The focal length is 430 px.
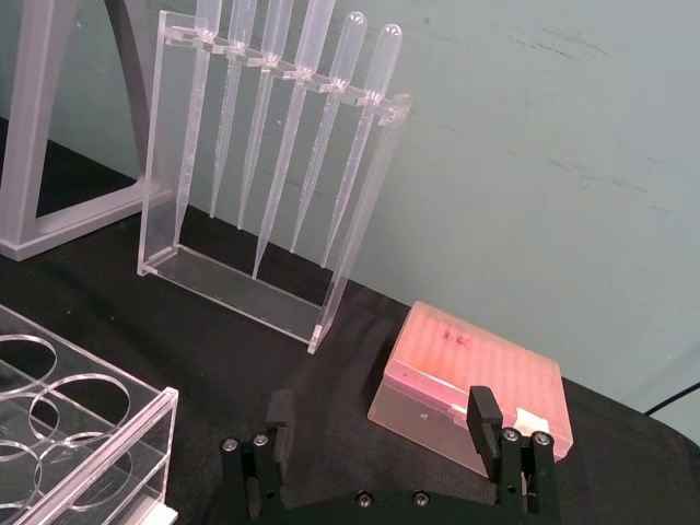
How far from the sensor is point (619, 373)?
73.1 centimetres

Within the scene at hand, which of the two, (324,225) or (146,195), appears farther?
(324,225)

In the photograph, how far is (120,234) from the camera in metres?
0.375

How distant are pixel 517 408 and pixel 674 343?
59.1cm

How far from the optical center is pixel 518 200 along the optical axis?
2.137 ft

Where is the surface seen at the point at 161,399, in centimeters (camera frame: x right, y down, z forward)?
(-7.2, 5.2, 16.5)

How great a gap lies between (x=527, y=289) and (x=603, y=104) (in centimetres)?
29.7

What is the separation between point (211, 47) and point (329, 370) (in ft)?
0.751

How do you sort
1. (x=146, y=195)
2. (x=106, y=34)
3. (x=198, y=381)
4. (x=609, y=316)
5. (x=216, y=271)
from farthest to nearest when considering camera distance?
(x=106, y=34) → (x=609, y=316) → (x=216, y=271) → (x=146, y=195) → (x=198, y=381)

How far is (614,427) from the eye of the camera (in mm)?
352

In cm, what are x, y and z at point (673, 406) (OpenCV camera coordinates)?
(55.8, 24.6, 73.5)

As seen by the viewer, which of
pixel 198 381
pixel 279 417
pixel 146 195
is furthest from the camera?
pixel 146 195

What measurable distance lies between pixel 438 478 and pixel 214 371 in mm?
156

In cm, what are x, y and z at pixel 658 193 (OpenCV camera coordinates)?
(42.8, -9.7, 58.9)

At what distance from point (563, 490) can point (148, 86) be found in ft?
1.458

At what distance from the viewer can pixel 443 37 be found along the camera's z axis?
58.8 cm

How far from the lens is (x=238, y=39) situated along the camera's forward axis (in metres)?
0.266

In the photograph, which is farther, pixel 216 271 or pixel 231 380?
pixel 216 271

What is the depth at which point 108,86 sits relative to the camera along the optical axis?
0.794 metres

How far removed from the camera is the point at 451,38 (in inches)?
23.03

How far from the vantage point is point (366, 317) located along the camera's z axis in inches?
14.72

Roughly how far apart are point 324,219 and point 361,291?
38.0 cm

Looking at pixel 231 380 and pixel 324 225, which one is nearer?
pixel 231 380
